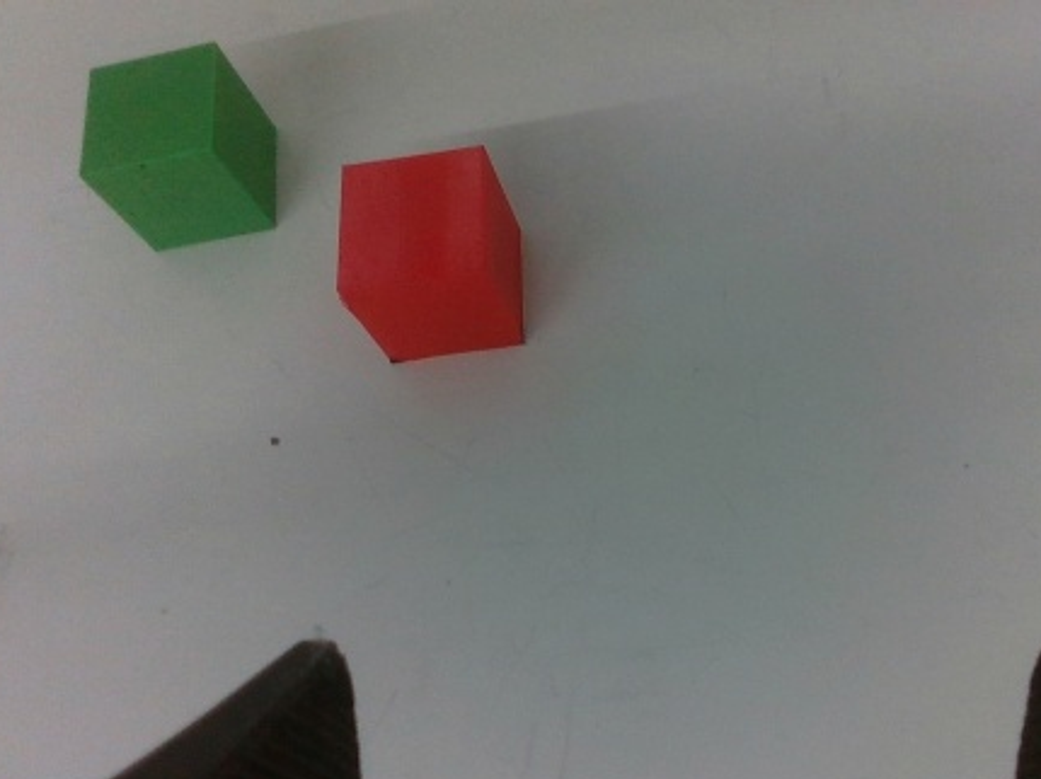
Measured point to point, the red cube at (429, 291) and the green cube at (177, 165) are 0.12 metres apart.
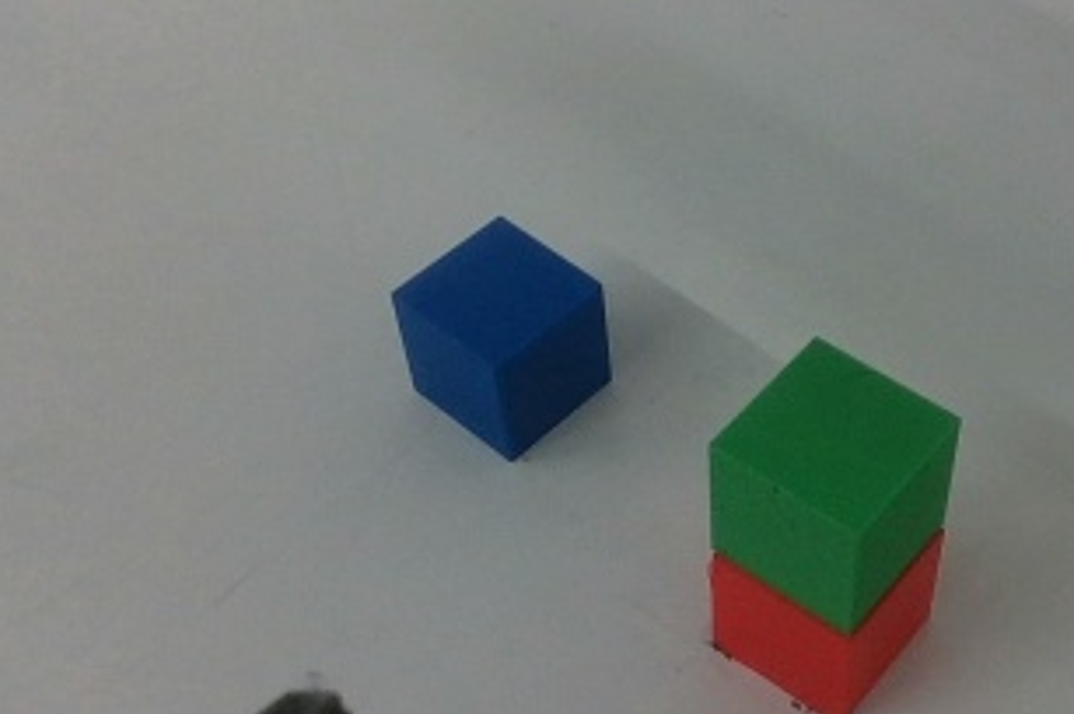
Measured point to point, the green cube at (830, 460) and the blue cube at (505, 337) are 0.14 metres apart.
